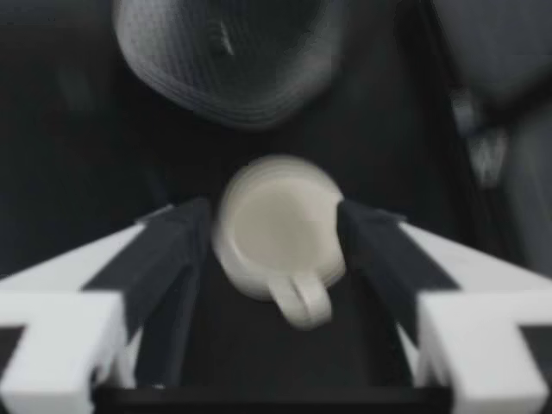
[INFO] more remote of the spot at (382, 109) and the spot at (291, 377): the spot at (382, 109)
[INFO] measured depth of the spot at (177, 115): 42.6 cm
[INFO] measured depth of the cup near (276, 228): 41.7 cm
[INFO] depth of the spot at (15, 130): 38.9 cm
